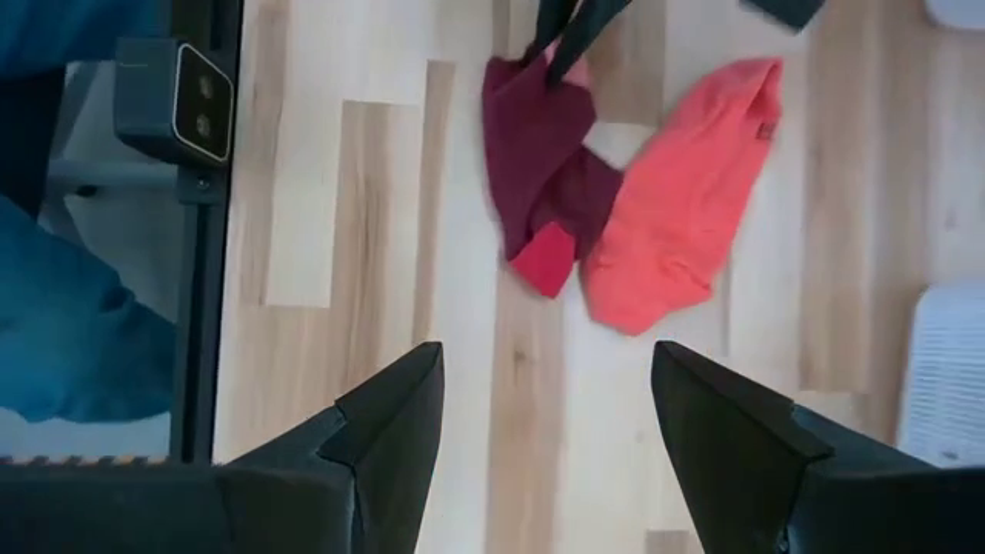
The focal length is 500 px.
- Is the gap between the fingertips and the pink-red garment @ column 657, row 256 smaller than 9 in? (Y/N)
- Y.
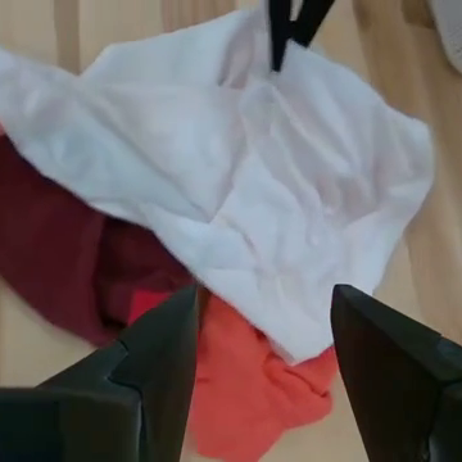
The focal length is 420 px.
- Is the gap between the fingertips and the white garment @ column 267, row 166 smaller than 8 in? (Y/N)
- Y.
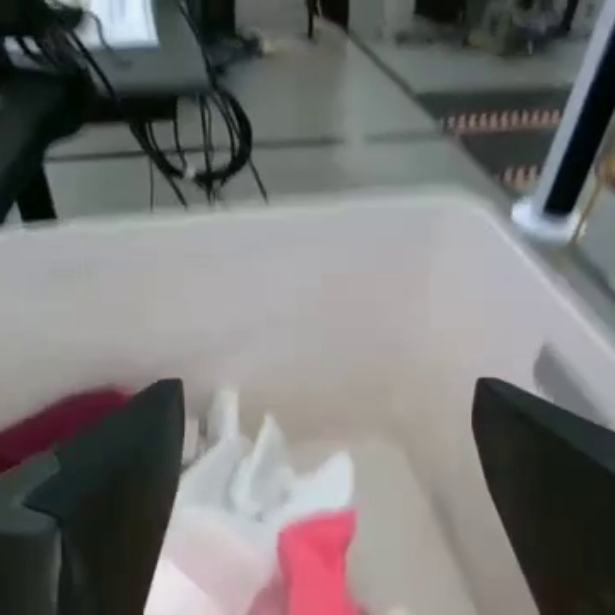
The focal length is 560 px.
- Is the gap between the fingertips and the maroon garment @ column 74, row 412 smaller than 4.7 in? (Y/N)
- N.
